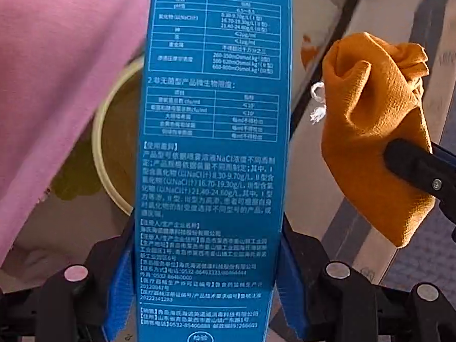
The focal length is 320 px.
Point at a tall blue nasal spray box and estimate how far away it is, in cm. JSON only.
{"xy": [212, 151], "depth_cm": 9.6}
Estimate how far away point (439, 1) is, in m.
0.473
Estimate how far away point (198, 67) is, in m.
0.096
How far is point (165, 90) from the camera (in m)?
0.097
